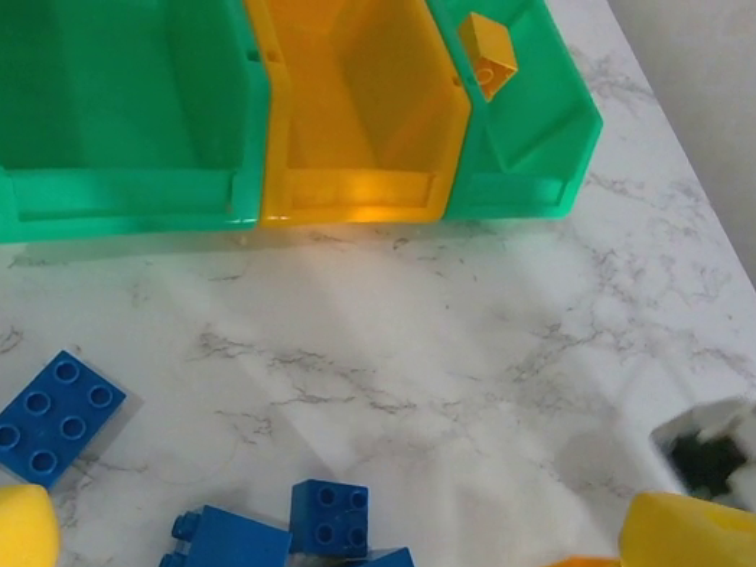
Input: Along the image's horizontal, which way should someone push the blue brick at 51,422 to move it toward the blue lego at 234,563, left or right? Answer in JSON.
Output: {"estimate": "right"}
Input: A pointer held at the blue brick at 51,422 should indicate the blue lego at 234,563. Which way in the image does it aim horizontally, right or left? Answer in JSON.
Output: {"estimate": "right"}
